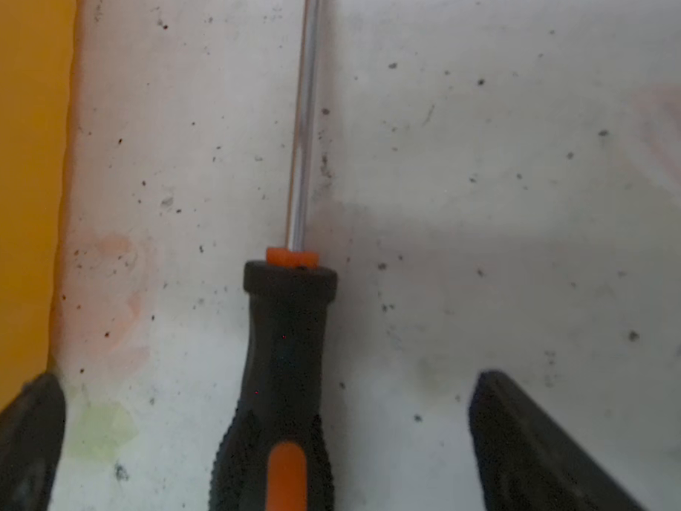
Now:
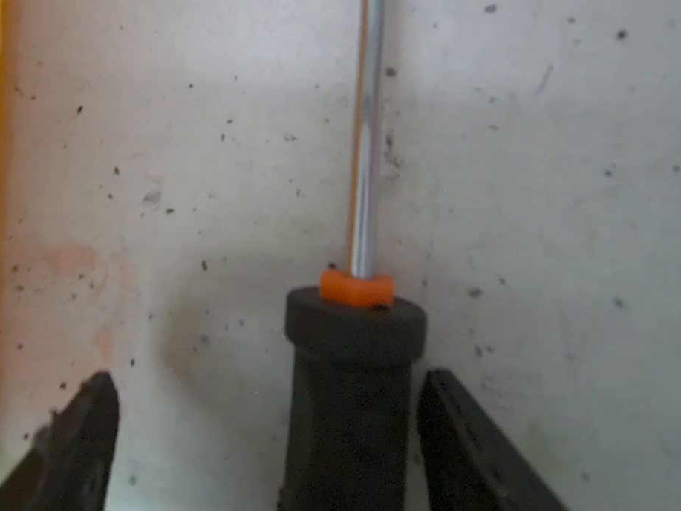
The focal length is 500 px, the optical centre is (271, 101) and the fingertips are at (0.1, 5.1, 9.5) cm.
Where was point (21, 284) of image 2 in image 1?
[80, 263]
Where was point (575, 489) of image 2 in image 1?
[451, 407]
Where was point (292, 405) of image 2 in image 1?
[249, 341]
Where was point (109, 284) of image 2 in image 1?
[138, 262]
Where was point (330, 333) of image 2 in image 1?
[269, 286]
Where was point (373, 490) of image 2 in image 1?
[297, 389]
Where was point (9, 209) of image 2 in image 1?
[73, 211]
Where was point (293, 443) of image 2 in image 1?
[246, 368]
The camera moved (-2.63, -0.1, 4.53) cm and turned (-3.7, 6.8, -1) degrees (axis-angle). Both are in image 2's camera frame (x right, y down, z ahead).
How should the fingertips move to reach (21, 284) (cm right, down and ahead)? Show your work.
Same point in image 1: (80, 263)
Lens distortion: small
With the camera's turn undone = (80, 263) rotated by (3.7, -6.8, 1) degrees = (10, 232)
Disparity in y = 232 - 284 = -52 px
Pixels from centre = 232 - 101 = 131 px
Depth = (focal length · move down - pixels from centre · move ahead) / disparity = (500 · (-0.1) - 131 · 4.53) / (-52) = (-50 - 593.43) / (-52) = -643.43 / (-52) = 12.4 cm
Right of the camera ≈ -6.2 cm
Down from the camera ≈ 4.2 cm
From the fingertips = (right, down, depth) - fingertips = (-6.2, 4.2, 12.4) - (0.1, 5.1, 9.5) = (-6.3, -0.9, 2.9) cm
Is that point where the fingertips would close? no
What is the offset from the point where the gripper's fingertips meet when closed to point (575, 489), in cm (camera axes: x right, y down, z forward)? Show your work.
Same point in image 1: (451, 407)
Lens distortion: small
With the camera's turn undone = (451, 407) rotated by (3.7, -6.8, 1) degrees = (377, 357)
Disparity in x = 377 - 575 = -198 px
Pixels from centre = 377 - 271 = 106 px
Depth = (focal length · move right - pixels from centre · move ahead) / disparity = (500 · (-2.63) - 106 · 4.53) / (-198) = (-1315 - 480.18) / (-198) = -1795.18 / (-198) = 9.1 cm
Right of the camera ≈ 5.5 cm
Down from the camera ≈ 6.6 cm
From the fingertips = (right, down, depth) - fingertips = (5.5, 6.6, 9.1) - (0.1, 5.1, 9.5) = (5.4, 1.5, -0.4) cm
Is that point where the fingertips would close? no
